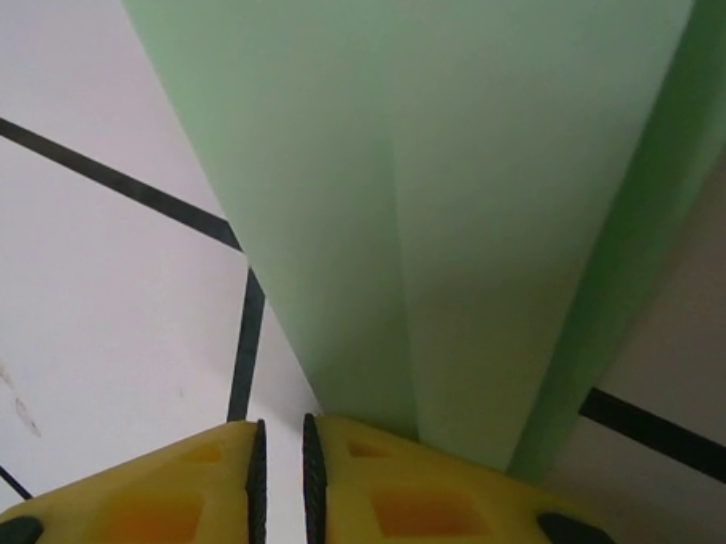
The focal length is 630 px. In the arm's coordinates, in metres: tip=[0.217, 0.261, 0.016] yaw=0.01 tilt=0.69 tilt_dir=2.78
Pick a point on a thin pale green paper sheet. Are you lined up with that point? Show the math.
Thin pale green paper sheet: pixel (409, 32)
Spot straight below the gripper: (314, 429)
Error right in the image ≈ 0.015 m
Error up in the image ≈ 0.059 m
Image right, in the arm's axes = (cos(yaw), sin(yaw)) = (cos(0.01), sin(0.01)) = (1.000, 0.010)
Image up, in the arm's axes = (-sin(yaw), cos(yaw)) = (-0.010, 1.000)
Move = error right × image right + error up × image up = 0.015 × (1.000, 0.010) + 0.059 × (-0.010, 1.000) = (0.014, 0.059) m
New position = tip + move = (0.217, 0.261) + (0.014, 0.059) = (0.231, 0.320) m
Length of the move = √(0.014² + 0.059²) = 0.061 m
Lined up (within 0.02 m)? 0.061 ≥ 0.02, so no
